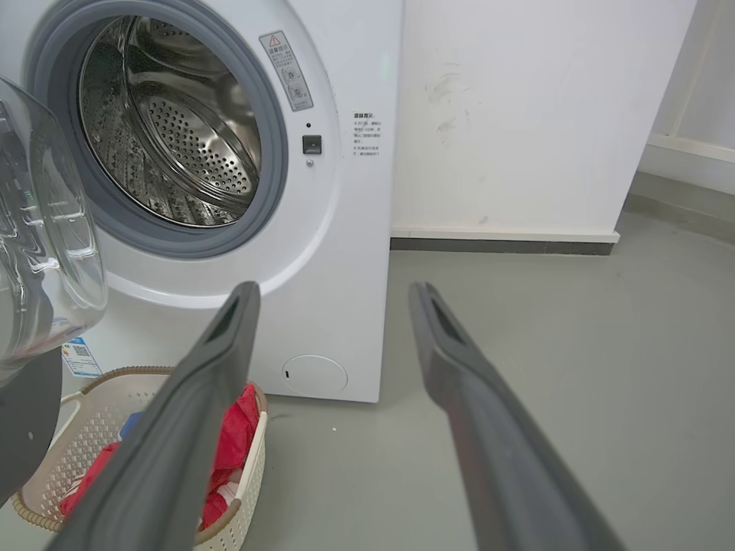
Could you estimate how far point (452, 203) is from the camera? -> 1109 millimetres.
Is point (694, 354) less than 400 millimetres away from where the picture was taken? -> No.
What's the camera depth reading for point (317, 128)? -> 438 millimetres.
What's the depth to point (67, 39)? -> 391 millimetres.
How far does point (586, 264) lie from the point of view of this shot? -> 1154 millimetres.
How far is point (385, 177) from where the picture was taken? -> 449 millimetres.
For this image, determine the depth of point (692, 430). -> 706 millimetres.
